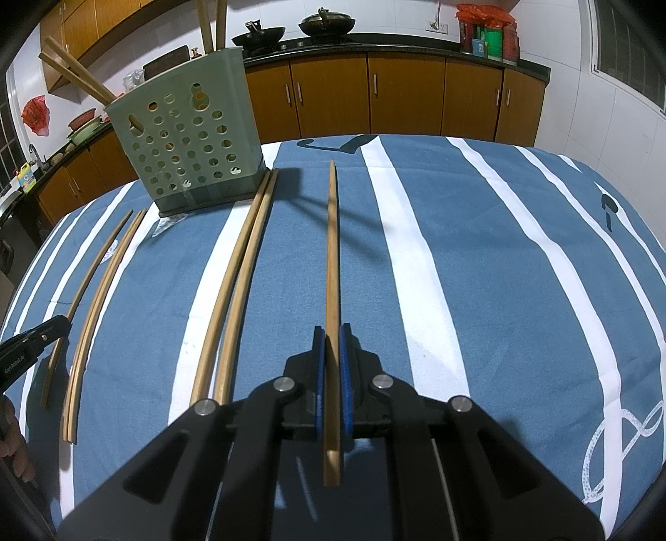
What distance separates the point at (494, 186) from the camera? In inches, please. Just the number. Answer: 8.8
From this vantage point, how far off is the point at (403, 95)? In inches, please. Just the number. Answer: 42.1
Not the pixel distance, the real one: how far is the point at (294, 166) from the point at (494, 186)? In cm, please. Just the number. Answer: 22.3
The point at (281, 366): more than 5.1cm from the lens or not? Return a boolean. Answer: true
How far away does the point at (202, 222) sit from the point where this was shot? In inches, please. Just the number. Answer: 8.5
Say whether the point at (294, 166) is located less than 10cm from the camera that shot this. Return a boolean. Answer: false
